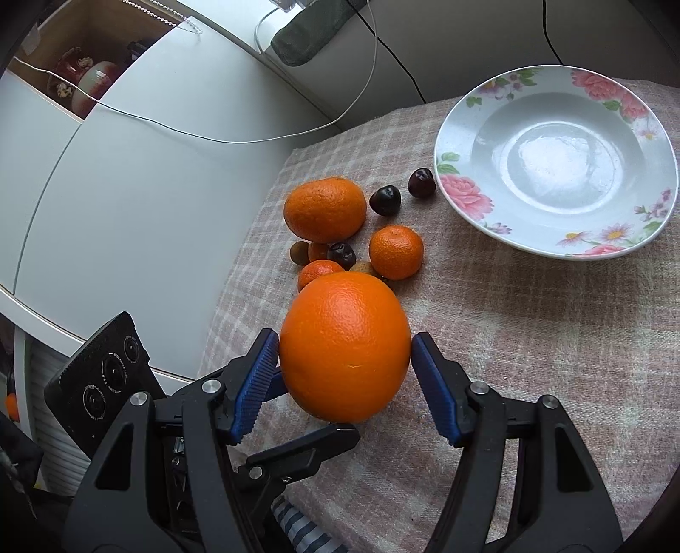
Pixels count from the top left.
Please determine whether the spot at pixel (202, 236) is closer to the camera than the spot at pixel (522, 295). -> No.
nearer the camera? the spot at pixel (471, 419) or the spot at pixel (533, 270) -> The spot at pixel (471, 419).
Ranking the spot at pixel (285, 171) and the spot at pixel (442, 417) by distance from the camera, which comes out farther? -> The spot at pixel (285, 171).
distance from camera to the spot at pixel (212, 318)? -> About 41.1 cm.
